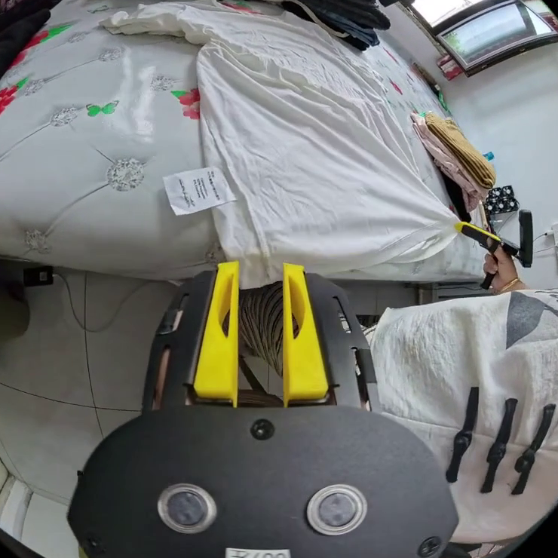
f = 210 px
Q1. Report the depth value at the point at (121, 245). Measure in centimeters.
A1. 14.5 cm

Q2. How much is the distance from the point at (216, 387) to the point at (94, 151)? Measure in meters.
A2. 0.205 m

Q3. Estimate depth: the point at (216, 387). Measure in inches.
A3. 2.5 in

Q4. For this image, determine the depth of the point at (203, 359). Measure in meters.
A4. 0.070 m

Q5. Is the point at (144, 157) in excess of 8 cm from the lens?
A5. yep

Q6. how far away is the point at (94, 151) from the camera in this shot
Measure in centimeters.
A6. 11.7 cm

